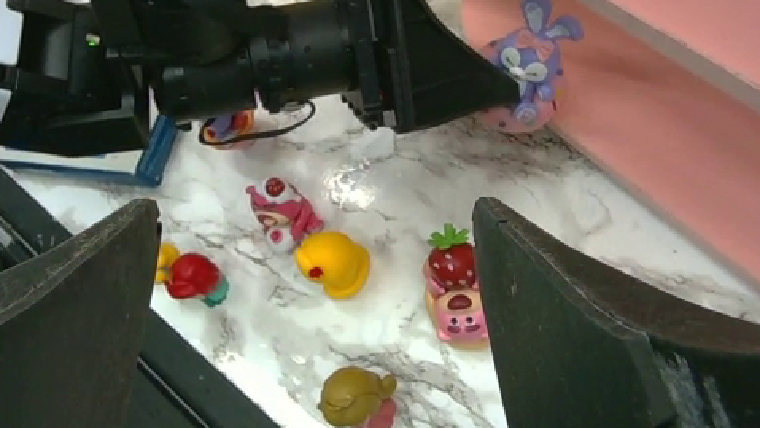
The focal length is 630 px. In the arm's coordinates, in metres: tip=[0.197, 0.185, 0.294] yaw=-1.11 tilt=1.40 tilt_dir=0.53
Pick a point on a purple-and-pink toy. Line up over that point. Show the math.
Purple-and-pink toy: pixel (528, 54)
Where the gripper would land: (500, 377)
Error right in the image: about 0.052 m
Error up in the image: about 0.159 m
Image right, in the arm's axes = (cos(yaw), sin(yaw)) = (cos(-1.11), sin(-1.11)) = (0.445, -0.896)
Image up, in the arm's axes = (-sin(yaw), cos(yaw)) = (0.896, 0.445)
Move = error right * image right + error up * image up = 0.052 * (0.445, -0.896) + 0.159 * (0.896, 0.445) = (0.166, 0.024) m
New position = tip + move = (0.197, 0.185) + (0.166, 0.024) = (0.363, 0.209) m
Distance to move = sqrt(0.166^2 + 0.024^2) = 0.168 m
Already lined up (within 0.02 m)? 0.168 >= 0.02, so no
